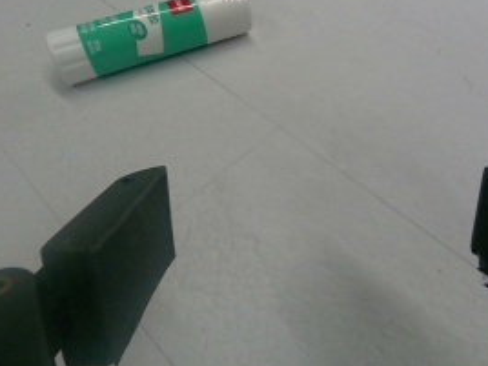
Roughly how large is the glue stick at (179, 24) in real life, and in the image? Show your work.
True size ~ 9.6 cm
Endpoints: (56, 60), (248, 5)
Apparent size = sqrt((248 - 56)**2 + (60 - 5)**2) = 200 px
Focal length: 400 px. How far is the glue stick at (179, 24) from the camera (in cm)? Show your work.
Distance from the camera = focal length * true size / apparent size = 400 * 9.6 / 200 = 19.2 cm
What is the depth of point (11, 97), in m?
0.192
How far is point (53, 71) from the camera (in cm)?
20.2
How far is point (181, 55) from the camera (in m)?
0.207
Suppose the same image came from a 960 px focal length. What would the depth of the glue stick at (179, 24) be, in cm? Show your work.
Distance from the camera = focal length * true size / apparent size = 960 * 9.6 / 200 = 46.1 cm
